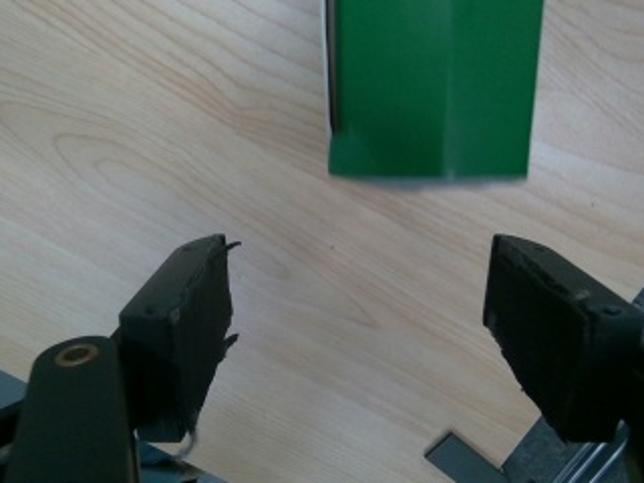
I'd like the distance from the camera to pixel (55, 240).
8.4 in
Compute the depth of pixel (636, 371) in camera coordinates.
2.7 in
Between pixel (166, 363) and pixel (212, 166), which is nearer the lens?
pixel (166, 363)
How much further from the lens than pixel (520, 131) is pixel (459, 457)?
1.6 in
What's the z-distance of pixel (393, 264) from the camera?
8.3 in
